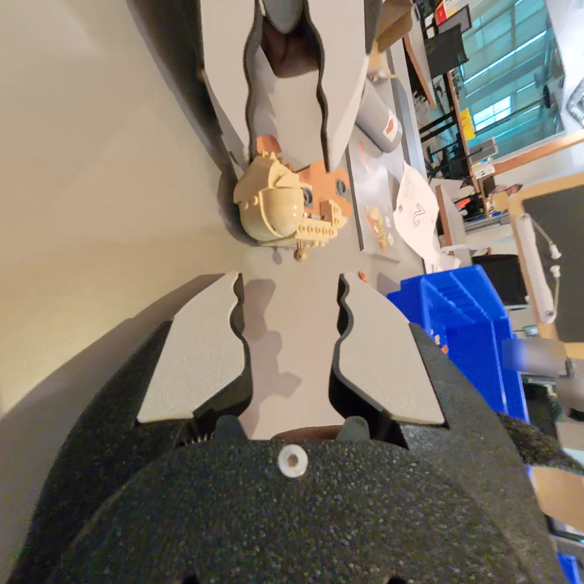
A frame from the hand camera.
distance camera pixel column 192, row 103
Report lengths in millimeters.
155
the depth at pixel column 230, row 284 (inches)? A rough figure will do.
4
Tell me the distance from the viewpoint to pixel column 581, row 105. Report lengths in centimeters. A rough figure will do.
436
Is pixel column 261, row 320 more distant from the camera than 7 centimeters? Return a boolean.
True
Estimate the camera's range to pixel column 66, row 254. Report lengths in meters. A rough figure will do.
0.10
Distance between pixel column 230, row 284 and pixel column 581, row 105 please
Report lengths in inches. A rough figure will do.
294
